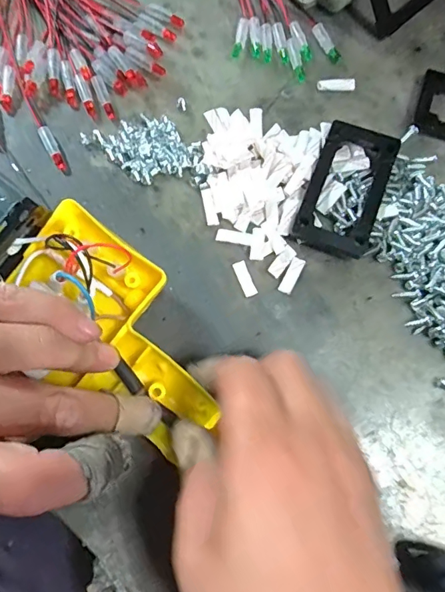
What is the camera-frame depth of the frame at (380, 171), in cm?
25.4
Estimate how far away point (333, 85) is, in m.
0.275
